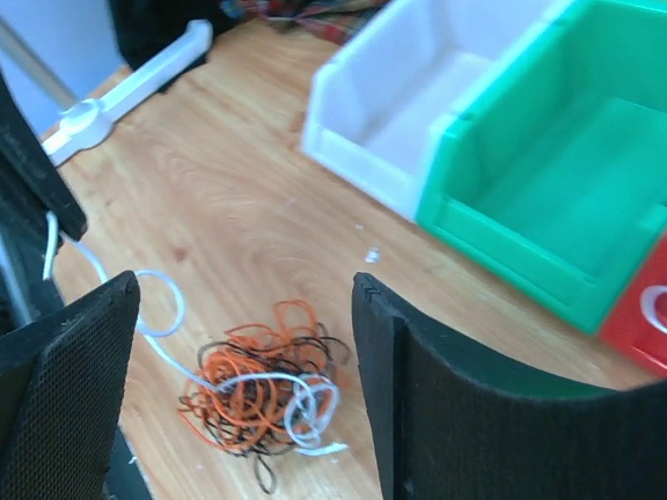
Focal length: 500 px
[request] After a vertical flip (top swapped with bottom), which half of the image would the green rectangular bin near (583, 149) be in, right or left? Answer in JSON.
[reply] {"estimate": "right"}
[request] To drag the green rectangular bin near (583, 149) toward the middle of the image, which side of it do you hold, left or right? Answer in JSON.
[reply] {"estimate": "left"}
